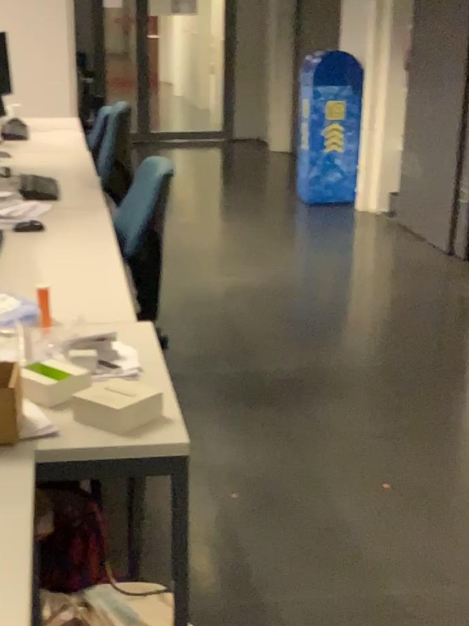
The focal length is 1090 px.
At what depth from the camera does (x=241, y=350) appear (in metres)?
4.81

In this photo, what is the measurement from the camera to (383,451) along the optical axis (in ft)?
12.4

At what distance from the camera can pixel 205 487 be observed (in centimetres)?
348

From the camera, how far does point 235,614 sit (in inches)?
108

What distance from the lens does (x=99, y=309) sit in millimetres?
2886

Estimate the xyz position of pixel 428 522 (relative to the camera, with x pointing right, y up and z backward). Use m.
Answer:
(0.58, -0.63, -3.25)

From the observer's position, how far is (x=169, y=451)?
196 centimetres

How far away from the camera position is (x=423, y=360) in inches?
186

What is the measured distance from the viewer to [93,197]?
4324mm

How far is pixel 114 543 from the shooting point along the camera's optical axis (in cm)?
304
